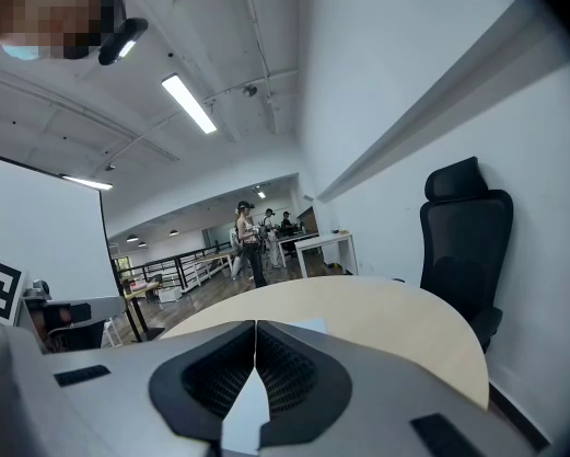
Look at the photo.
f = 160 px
Estimate the true distance between the spot at pixel (251, 179) and the spot at pixel (397, 295). [m] Digits only.
=> 3.41
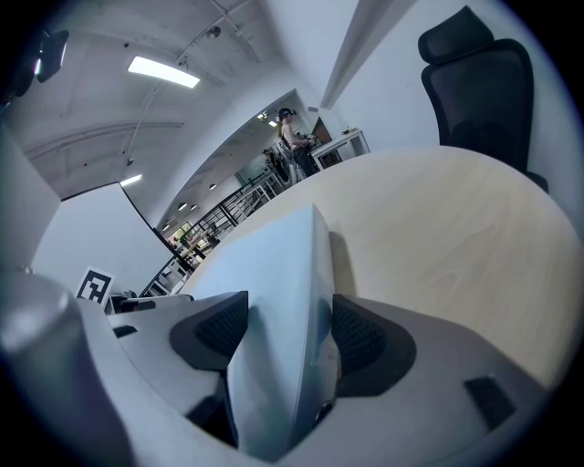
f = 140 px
Estimate the true distance between the spot at pixel (366, 233) and the spot at pixel (293, 192). [m] Digits only.
=> 0.48
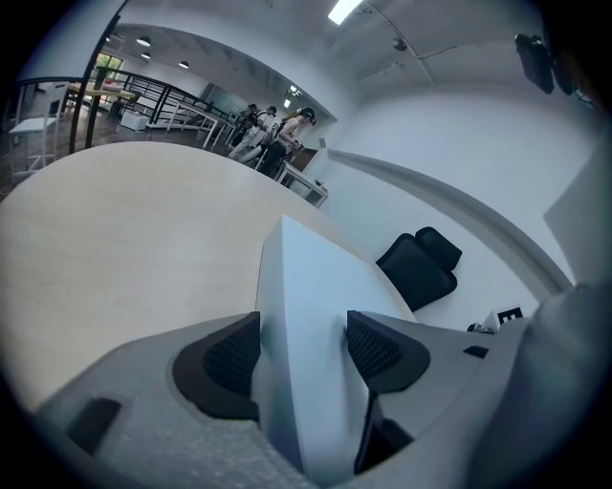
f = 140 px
Estimate the true distance between the spot at pixel (427, 317) and the spot at pixel (213, 305). [m] Digits only.
=> 1.16
